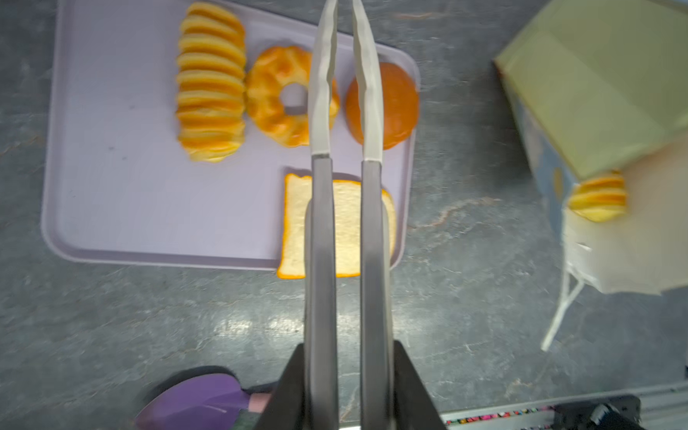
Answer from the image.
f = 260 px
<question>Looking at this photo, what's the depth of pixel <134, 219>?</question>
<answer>10.9 in</answer>
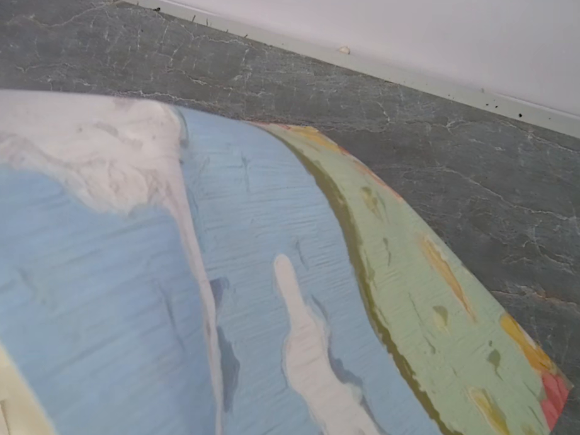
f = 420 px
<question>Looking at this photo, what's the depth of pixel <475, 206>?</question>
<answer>15.4 in</answer>
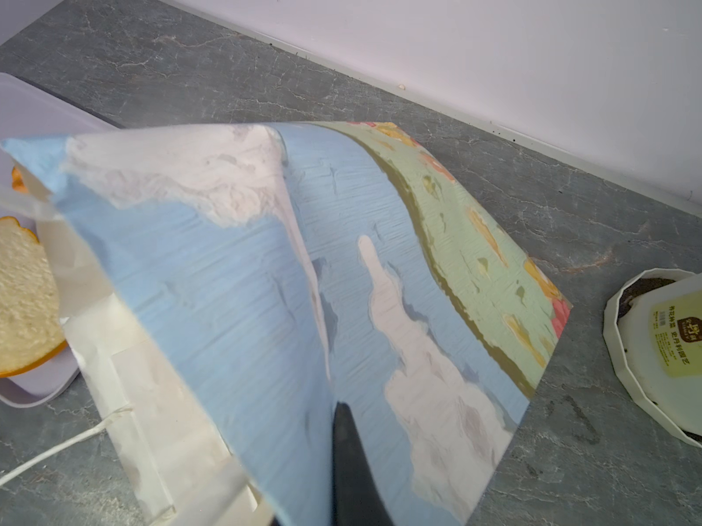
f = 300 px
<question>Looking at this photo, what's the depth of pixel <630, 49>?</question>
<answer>12.9 in</answer>
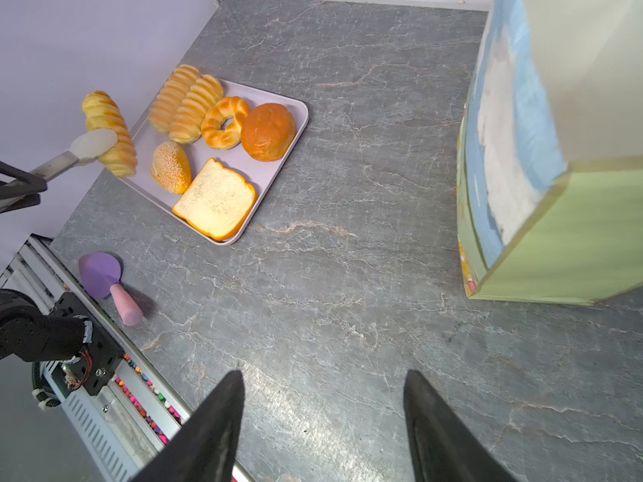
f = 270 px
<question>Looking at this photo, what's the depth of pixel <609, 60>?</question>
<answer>9.4 in</answer>
